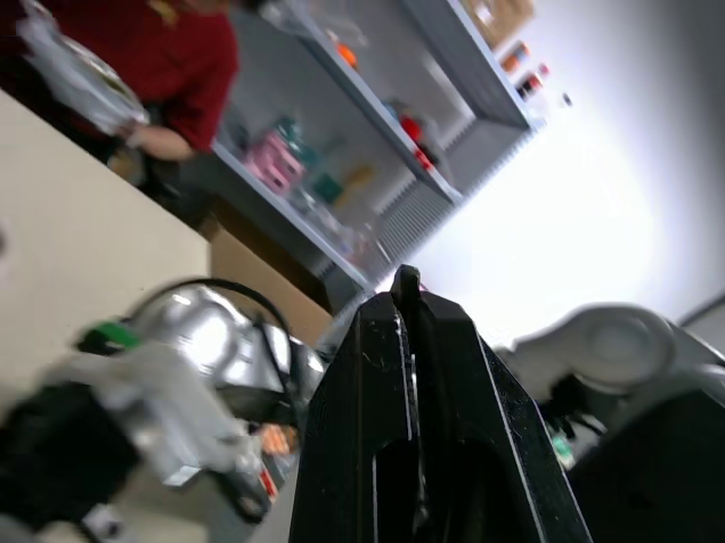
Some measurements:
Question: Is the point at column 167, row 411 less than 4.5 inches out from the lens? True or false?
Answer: false

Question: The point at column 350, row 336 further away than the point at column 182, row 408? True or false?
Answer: false

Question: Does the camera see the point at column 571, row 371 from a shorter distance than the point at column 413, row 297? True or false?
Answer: false

